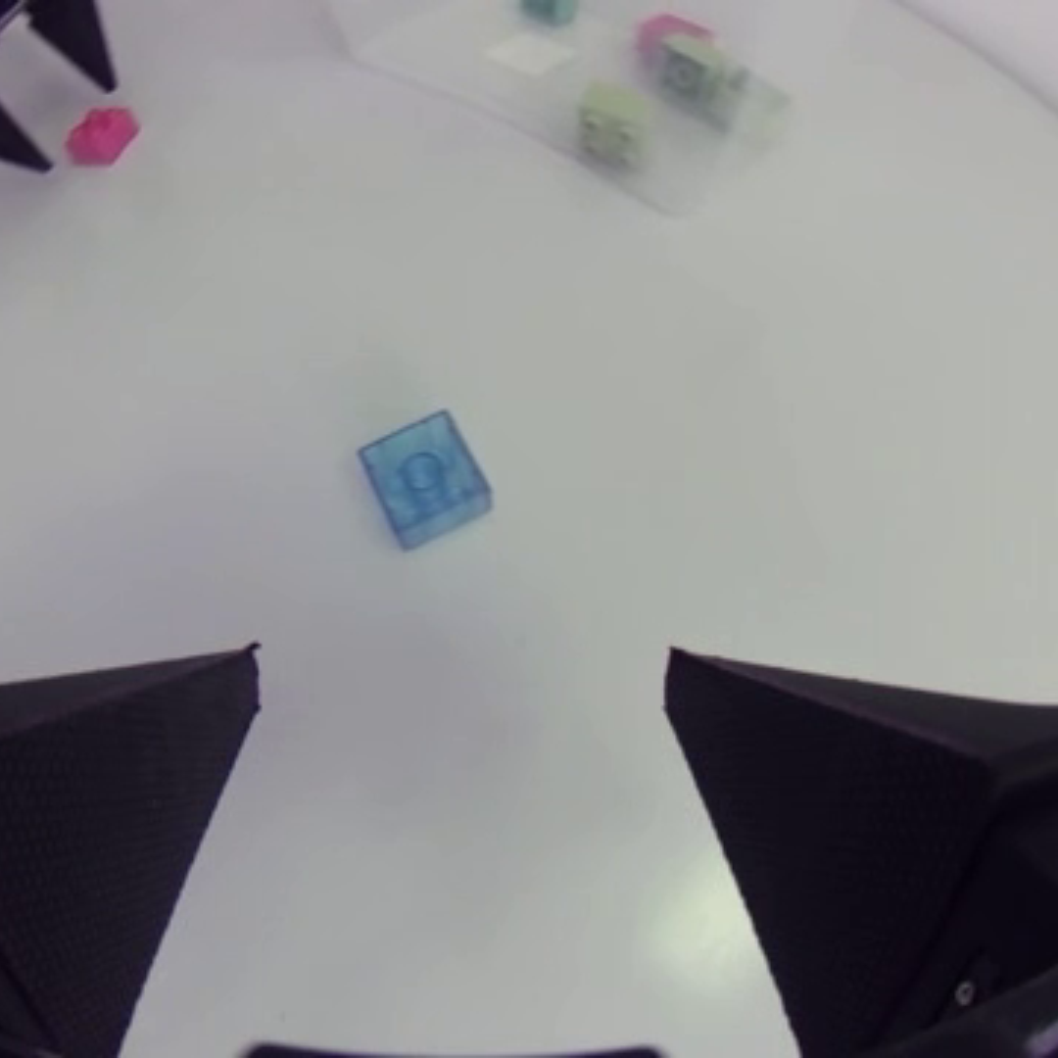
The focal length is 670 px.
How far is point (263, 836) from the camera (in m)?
0.186
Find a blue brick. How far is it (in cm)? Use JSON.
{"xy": [421, 465], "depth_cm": 20.5}
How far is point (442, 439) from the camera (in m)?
0.208
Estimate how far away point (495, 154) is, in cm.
28.4
